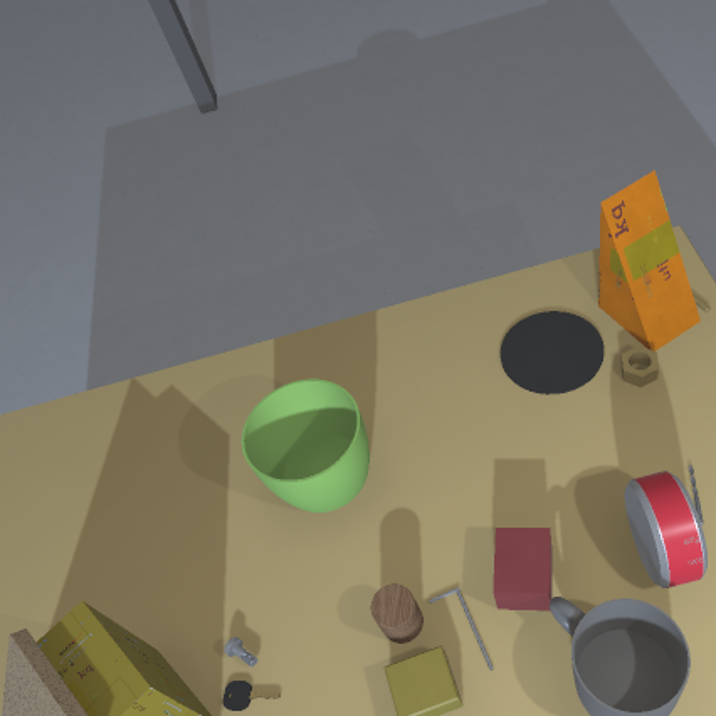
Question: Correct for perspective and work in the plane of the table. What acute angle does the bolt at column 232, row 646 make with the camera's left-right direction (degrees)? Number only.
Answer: 38

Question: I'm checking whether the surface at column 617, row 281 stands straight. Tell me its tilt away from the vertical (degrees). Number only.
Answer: 1

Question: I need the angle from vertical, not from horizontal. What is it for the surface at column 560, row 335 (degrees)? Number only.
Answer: 90

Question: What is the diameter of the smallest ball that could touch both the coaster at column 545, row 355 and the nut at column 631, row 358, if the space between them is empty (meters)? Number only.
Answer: 0.017

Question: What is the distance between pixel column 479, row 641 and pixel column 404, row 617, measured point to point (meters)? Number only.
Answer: 0.066

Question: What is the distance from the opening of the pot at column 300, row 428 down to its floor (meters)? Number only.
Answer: 0.075

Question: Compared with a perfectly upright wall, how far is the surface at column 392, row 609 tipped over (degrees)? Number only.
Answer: 90

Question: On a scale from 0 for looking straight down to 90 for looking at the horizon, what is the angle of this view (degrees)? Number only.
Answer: 41

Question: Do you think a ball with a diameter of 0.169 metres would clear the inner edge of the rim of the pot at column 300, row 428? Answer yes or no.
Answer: No

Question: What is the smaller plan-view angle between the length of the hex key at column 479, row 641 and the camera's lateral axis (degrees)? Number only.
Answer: 72

